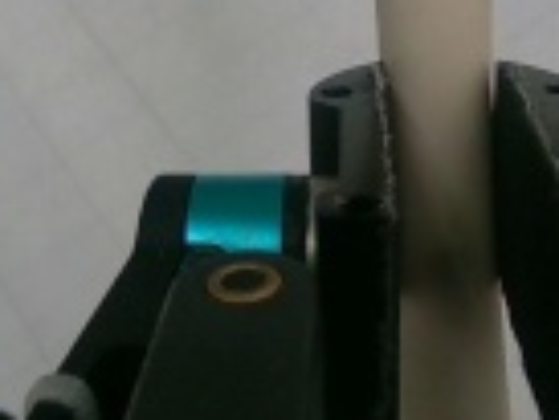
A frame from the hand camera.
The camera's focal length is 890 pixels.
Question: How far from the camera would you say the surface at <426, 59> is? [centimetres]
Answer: 8.9

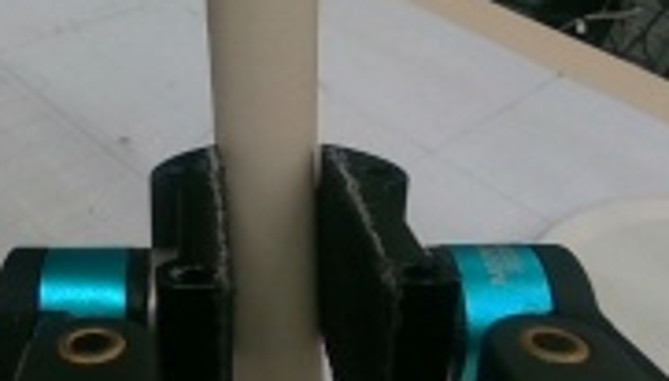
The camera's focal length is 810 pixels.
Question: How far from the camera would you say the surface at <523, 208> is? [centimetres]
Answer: 38.1

